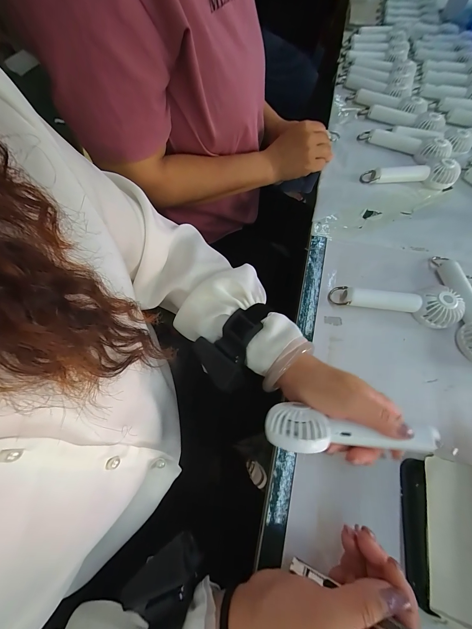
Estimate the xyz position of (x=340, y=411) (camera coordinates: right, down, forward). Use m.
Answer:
(0.094, 0.086, 0.228)

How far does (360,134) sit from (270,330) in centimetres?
51.3

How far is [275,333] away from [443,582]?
0.24 meters

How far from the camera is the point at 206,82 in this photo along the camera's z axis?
32.9 centimetres

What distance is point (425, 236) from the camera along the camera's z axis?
1.323 ft

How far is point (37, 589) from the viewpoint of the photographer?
5.86 inches

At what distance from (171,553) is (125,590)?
0.05 m

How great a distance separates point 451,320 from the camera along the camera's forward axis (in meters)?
0.32

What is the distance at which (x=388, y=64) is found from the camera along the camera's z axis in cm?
61.5

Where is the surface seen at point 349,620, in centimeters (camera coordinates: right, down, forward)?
(7.2, 19.5, 16.3)

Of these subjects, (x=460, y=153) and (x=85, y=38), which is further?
(x=460, y=153)

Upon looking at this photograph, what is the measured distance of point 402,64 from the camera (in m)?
0.61

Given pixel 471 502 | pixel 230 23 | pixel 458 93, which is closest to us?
pixel 471 502

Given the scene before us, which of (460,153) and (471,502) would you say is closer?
(471,502)

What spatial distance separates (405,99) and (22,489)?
33.13 inches

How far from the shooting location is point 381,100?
558 millimetres

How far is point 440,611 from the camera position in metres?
0.20

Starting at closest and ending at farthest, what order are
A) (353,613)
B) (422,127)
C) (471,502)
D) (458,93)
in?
(353,613) < (471,502) < (422,127) < (458,93)

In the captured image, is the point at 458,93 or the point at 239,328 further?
the point at 458,93

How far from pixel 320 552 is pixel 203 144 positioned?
51.4cm

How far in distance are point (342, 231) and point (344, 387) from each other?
285 millimetres

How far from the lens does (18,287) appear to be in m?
0.11

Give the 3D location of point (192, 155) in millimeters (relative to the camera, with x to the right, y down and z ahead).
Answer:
(-67, -246, 398)
